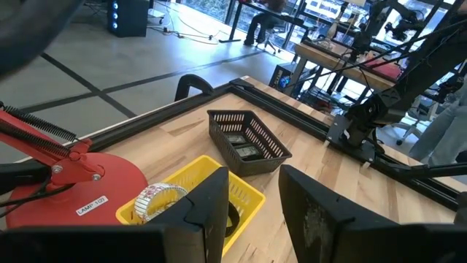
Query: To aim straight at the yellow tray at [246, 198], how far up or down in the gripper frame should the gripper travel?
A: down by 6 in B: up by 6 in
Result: A
